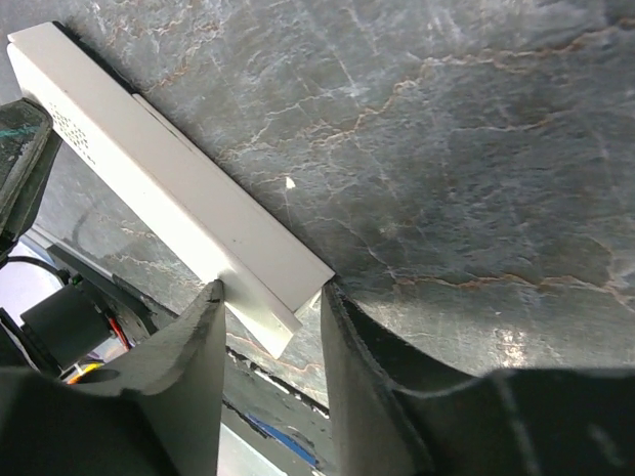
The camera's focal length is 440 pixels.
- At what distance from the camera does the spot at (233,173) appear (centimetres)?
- 15 centimetres
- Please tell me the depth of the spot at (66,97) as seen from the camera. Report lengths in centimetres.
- 15 centimetres
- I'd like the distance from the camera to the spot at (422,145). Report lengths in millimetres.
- 99 millimetres
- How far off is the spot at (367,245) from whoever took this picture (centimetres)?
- 13 centimetres
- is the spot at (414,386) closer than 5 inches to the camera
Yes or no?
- yes
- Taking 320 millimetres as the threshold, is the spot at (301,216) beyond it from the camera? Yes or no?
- no
